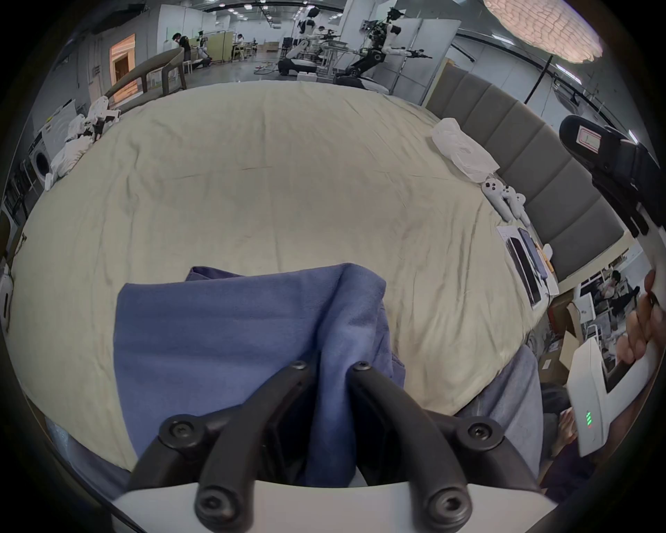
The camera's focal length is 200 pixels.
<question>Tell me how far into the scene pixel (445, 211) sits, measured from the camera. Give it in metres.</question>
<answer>Estimated at 0.312 metres.</answer>
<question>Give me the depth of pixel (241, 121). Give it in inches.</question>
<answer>That's 12.6 inches.</answer>
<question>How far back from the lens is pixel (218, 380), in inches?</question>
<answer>Looks like 3.9 inches.</answer>
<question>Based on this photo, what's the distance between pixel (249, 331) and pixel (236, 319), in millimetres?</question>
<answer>My estimate is 13 millimetres.</answer>
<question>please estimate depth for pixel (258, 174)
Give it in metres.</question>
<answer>It's roughly 0.247 metres from the lens.</answer>
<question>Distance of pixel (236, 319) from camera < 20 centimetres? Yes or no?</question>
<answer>yes</answer>
